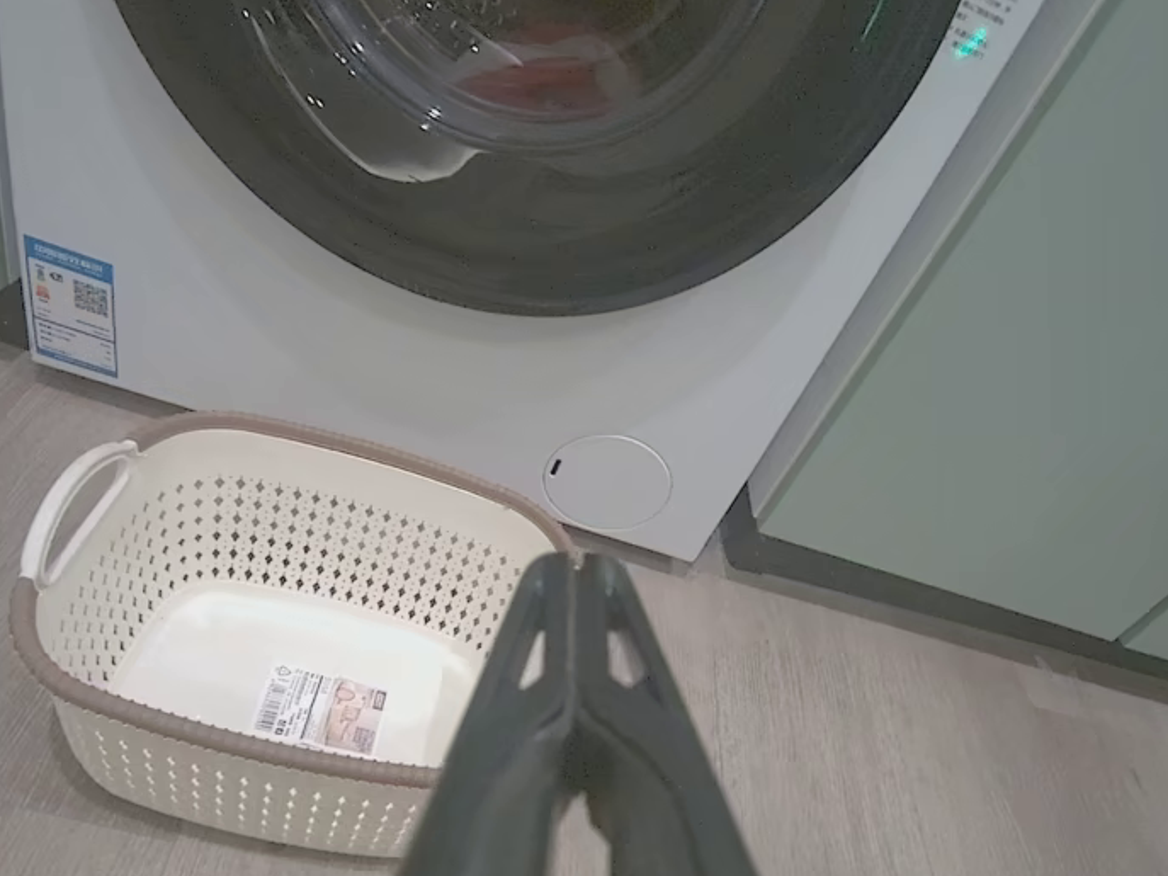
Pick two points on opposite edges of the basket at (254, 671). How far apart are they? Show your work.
Actual size ≈ 25.2 cm
Edges: (202, 824), (334, 438)
Apparent size = √((334 − 202)² + (824 − 438)²) = 408 px
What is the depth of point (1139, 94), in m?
0.50
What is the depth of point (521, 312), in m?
0.58
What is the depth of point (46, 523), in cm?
44.1
